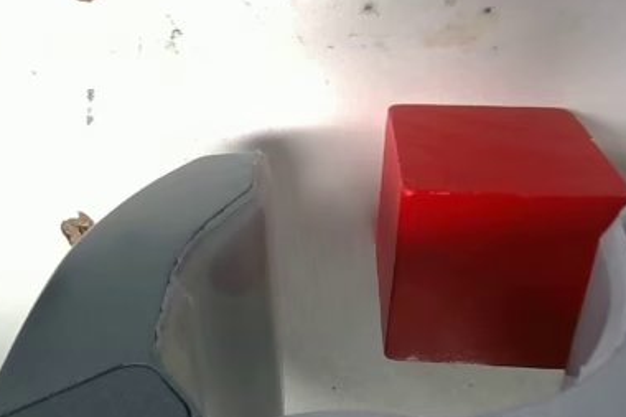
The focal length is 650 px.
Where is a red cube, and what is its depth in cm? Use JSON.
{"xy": [501, 200], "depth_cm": 10.8}
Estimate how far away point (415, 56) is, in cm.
13.7
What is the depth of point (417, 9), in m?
0.132
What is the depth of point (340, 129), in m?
0.148
